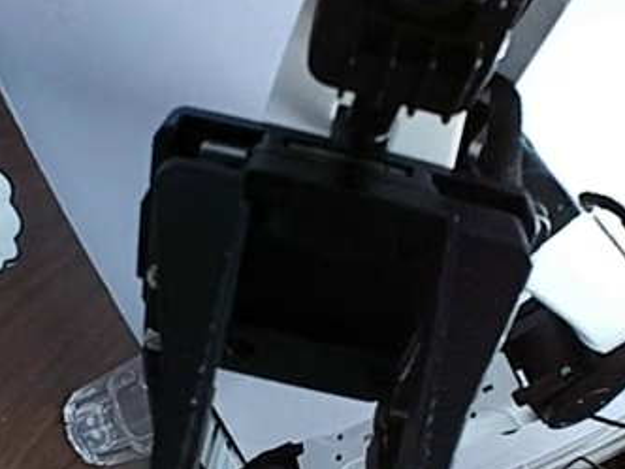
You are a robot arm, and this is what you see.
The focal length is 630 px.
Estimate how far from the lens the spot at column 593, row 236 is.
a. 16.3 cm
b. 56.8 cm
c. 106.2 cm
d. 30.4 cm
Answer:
d
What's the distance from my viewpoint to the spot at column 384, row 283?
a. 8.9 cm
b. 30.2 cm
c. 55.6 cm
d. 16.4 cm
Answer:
d
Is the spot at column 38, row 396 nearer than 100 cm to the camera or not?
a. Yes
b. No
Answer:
a
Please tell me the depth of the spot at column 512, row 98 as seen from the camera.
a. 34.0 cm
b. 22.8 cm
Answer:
b
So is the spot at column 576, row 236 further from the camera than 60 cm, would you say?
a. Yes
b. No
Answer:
b
